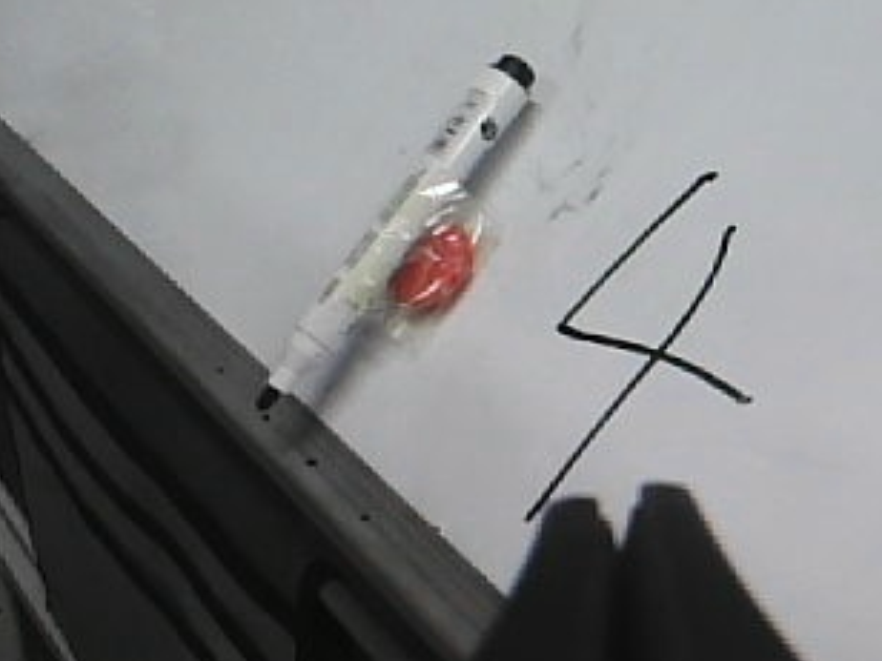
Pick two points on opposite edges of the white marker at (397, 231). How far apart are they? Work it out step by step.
Physical span ≈ 13.3 cm
Opposite edges: (268, 407), (523, 61)
Span in the image = √((523 − 268)² + (407 − 61)²) = 430 px
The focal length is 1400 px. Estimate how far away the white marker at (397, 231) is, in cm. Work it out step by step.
Depth = focal length × physical span ÷ span in the image = 1400 × 13.3 ÷ 430 = 43.3 cm
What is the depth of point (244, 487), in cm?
44.4
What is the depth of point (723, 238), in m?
0.374
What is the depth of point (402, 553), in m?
0.375
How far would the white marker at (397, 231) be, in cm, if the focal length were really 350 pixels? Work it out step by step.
Depth = focal length × physical span ÷ span in the image = 350 × 13.3 ÷ 430 = 10.8 cm
